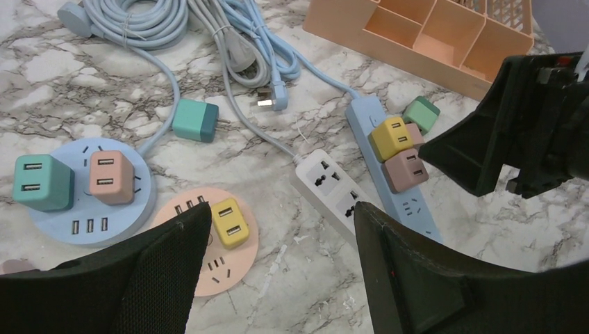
**Question:** If the arm slides the teal plug at [44, 175] to the left in the image, does that move it away from or toward the yellow plug at [230, 223]?
A: toward
B: away from
**Answer:** B: away from

**Question:** Listing the white power strip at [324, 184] and the yellow plug at [230, 223] by position from left to right, someone accidentally reversed the order. Which ended up last, the white power strip or the yellow plug at [230, 223]?
A: the white power strip
B: the yellow plug
**Answer:** B: the yellow plug

**Question:** If you stood opposite the camera facing the lens, which side is the teal plug at [44, 175] on, right or left?
A: left
B: right
**Answer:** B: right

